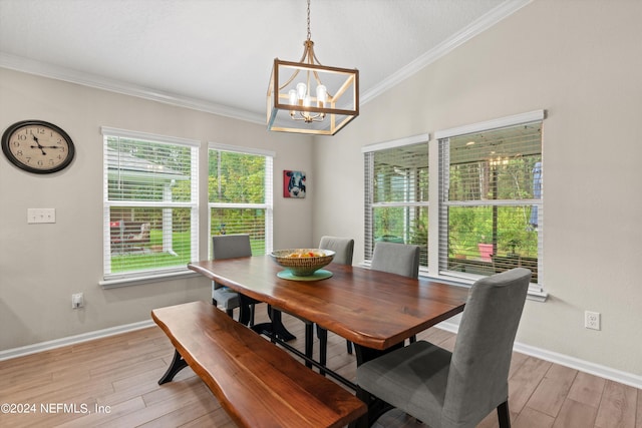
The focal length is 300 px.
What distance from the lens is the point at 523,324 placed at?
8.70ft

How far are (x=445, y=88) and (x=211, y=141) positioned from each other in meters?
2.79

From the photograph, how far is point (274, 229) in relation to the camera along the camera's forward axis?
4320 millimetres

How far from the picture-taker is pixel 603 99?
2.23m

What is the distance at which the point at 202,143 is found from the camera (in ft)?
12.0

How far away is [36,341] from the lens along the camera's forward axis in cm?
266

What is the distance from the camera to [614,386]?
2.11 meters

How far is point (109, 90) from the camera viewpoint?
3.02 meters

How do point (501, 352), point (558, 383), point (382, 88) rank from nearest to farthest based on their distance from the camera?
point (501, 352) < point (558, 383) < point (382, 88)

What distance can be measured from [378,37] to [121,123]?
2.75 meters

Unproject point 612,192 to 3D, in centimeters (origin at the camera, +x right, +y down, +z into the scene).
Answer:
(216, -16, 221)

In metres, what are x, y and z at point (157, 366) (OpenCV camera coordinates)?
(-1.33, 1.24, 2.42)

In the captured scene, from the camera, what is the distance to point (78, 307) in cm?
285

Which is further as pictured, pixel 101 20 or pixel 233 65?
pixel 233 65

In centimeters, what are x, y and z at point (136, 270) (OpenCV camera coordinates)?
(-201, 61, 324)

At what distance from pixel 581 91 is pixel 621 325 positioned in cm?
178

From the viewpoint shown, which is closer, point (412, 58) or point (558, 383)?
point (558, 383)

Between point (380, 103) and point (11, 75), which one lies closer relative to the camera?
point (11, 75)

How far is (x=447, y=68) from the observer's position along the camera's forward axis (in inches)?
122

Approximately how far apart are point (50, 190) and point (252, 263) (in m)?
1.98

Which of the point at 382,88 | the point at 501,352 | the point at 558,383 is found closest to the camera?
the point at 501,352

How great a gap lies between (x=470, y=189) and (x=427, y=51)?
60.8 inches

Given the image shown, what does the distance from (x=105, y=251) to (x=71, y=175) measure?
0.79 metres
